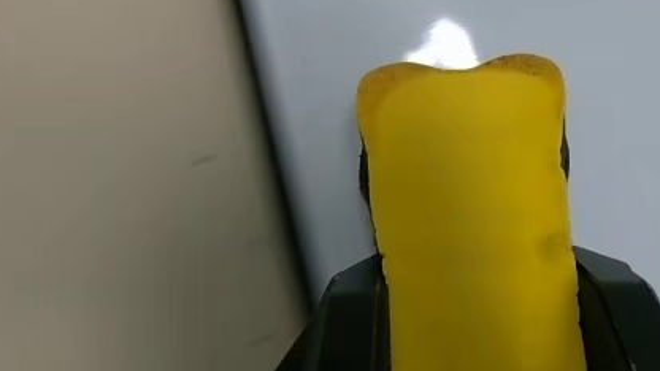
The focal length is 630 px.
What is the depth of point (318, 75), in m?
0.120
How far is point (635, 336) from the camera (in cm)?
7.2
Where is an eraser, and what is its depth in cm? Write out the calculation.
Position in the image: (478, 300)
Endpoints: (388, 300), (576, 281)
Size in pixels = √((576 − 388)² + (300 − 281)²) = 189 px
Real size ≈ 2.5 cm
Depth = focal length × real size ÷ size in pixels = 630 × 2.5 ÷ 189 = 8.3 cm
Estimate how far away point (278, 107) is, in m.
0.120
